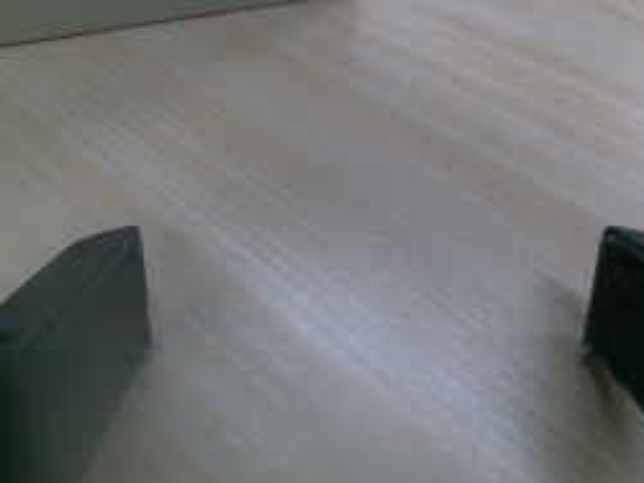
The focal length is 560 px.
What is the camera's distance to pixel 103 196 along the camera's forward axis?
4.87 inches

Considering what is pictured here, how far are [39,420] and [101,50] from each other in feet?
0.368

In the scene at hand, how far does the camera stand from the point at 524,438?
10.1cm

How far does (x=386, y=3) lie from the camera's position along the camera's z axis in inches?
6.06

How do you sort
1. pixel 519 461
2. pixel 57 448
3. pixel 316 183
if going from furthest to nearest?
1. pixel 316 183
2. pixel 519 461
3. pixel 57 448

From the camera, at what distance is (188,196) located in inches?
4.88

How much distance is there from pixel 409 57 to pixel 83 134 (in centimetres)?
8.4

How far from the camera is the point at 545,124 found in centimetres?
13.5

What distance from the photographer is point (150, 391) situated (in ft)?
0.341

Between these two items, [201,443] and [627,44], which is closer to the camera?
[201,443]

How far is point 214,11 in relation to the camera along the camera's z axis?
0.492 ft

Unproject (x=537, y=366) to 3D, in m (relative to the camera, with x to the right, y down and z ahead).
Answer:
(0.041, 0.024, 0.107)

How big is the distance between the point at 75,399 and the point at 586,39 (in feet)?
0.488

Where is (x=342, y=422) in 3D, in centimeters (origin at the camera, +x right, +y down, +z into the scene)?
(0.4, 3.3, 10.2)

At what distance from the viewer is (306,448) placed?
0.100 metres

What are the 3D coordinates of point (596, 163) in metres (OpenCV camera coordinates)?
(0.064, -0.018, 0.130)

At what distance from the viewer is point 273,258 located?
117mm

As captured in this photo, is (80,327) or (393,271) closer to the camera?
(80,327)

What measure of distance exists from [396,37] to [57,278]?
111 mm

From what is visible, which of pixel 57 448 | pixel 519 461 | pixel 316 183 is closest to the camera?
pixel 57 448

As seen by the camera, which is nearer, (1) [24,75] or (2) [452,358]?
(2) [452,358]

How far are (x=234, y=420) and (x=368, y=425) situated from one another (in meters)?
0.024

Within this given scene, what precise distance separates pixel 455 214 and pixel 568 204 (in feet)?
0.084
